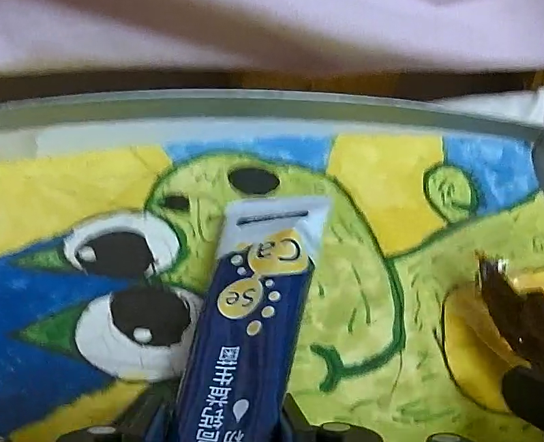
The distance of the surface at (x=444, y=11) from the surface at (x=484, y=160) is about 9.8 centimetres.
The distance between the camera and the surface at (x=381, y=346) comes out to 19.5 centimetres.
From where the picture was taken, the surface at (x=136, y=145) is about 25.6 centimetres away.
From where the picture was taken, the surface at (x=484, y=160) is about 28.4 centimetres away.
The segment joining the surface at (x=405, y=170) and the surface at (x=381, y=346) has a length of 11.2 centimetres.
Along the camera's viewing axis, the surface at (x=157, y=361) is 17.8 centimetres out.
